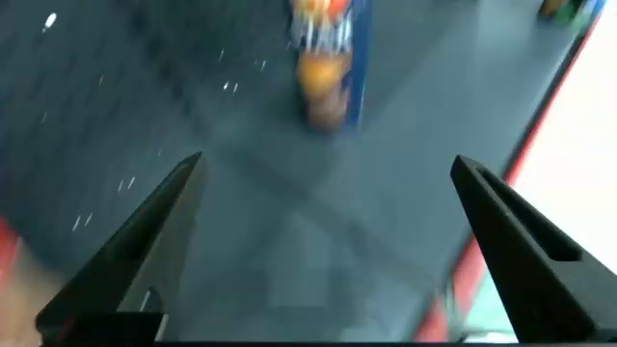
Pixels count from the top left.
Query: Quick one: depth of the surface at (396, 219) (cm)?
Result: The camera is 28.3 cm from the surface at (396, 219).
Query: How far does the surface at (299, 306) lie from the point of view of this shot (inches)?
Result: It's 9.9 in away.
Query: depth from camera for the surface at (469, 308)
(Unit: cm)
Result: 24.9 cm from the camera.
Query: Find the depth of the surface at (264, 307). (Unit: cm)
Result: Approximately 25.4 cm.
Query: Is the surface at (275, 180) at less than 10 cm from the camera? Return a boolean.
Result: false
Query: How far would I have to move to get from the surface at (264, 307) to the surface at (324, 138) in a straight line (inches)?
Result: Roughly 7.1 in.
